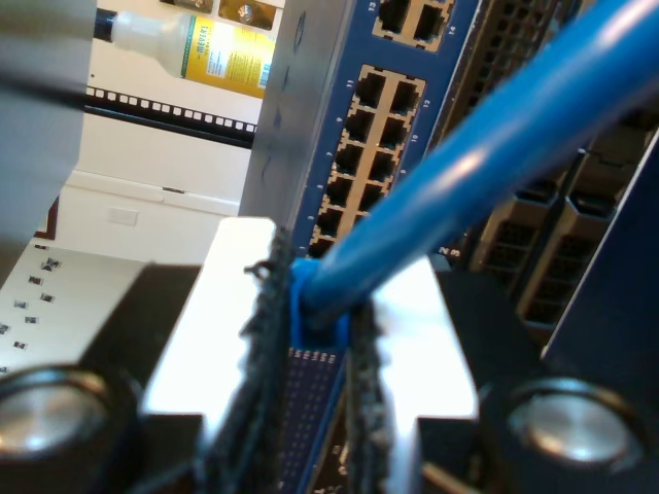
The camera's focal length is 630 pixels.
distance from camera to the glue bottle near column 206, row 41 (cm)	67.7
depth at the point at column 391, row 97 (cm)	24.2
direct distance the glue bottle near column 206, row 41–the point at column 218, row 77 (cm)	4.1
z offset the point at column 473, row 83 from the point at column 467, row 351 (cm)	16.1
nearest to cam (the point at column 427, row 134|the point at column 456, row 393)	point at column 456, row 393
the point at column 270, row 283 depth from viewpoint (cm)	8.8
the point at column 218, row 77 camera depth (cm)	70.2
